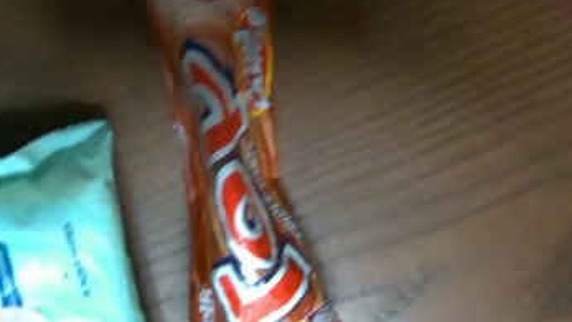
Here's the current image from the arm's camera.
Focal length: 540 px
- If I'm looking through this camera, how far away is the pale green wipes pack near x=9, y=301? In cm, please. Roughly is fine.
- 14 centimeters.
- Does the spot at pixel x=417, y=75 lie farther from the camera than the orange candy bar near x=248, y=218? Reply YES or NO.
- YES.
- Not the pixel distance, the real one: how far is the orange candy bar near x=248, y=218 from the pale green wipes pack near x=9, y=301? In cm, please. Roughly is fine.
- 7 centimeters.
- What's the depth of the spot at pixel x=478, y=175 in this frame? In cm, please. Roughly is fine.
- 19 centimeters.
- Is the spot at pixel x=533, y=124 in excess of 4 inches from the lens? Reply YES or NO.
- YES.
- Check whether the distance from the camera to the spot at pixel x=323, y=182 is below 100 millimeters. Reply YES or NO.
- NO.
